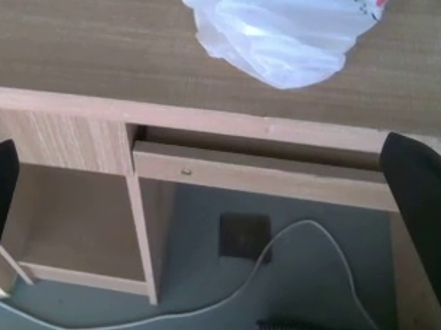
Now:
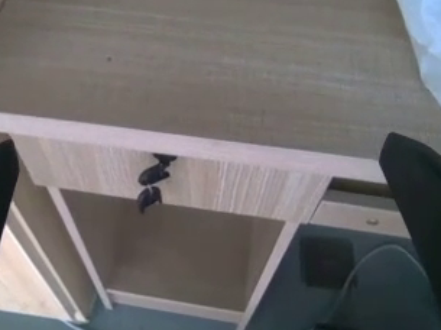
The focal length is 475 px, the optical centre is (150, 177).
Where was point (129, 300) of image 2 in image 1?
[47, 274]
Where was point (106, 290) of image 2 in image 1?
[18, 262]
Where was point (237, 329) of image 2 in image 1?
[150, 301]
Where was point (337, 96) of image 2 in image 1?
[118, 47]
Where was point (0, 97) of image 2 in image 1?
out of view
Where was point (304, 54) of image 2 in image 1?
[99, 12]
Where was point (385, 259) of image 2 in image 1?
[300, 234]
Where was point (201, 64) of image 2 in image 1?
[3, 22]
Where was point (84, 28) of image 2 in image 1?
out of view
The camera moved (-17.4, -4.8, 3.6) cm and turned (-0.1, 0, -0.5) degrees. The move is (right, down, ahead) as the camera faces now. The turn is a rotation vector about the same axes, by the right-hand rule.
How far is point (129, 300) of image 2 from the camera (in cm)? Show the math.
In image 1: (47, 274)
Lens distortion: small
Without the rotation = (47, 274) rotated by (0.1, 0, 0.5) degrees = (46, 272)
Shift in x = 46 - 129 = -83 px
Pixels from centre = 46 - 150 = -104 px
Depth = (focal length * move right - pixels from centre * move ahead) / shift = (475 * (-17.4) - (-104) * 3.6) / (-83) = (-8265 - (-374.4)) / (-83) = -7890.6 / (-83) = 95.1 cm
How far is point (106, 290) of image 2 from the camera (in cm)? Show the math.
In image 1: (18, 262)
Lens distortion: small
Without the rotation = (18, 262) rotated by (0.1, 0, 0.5) degrees = (17, 260)
Shift in x = 17 - 106 = -89 px
Pixels from centre = 17 - 150 = -133 px
Depth = (focal length * move right - pixels from centre * move ahead) / shift = (475 * (-17.4) - (-133) * 3.6) / (-89) = (-8265 - (-478.8)) / (-89) = -7786.2 / (-89) = 87.5 cm
